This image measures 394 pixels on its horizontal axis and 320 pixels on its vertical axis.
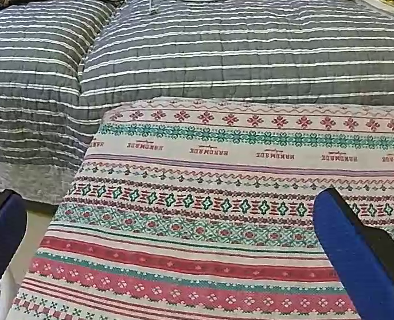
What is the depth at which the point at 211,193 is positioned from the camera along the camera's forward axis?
0.343 m

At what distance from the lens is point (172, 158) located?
0.379 metres

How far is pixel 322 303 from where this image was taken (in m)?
0.255

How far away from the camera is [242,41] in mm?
455

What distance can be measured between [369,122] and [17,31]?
55.9 centimetres

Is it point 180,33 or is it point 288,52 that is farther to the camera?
point 180,33

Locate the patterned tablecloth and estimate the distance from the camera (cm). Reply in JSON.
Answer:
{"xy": [201, 266], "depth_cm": 28.9}

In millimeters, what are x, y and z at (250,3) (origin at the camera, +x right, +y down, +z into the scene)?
(91, -254, 539)

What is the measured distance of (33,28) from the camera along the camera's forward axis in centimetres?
52.1

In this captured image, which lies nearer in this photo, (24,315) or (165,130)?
(24,315)

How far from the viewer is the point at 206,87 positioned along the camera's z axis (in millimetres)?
447

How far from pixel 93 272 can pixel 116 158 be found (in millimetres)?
139

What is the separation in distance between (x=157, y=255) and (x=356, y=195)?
19.8cm

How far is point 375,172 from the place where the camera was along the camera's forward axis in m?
0.345

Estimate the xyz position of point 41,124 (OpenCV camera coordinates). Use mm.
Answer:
(-243, -49, 516)

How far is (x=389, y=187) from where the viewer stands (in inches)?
13.00

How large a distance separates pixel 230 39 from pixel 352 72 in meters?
0.170

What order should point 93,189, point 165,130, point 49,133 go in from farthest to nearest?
1. point 49,133
2. point 165,130
3. point 93,189
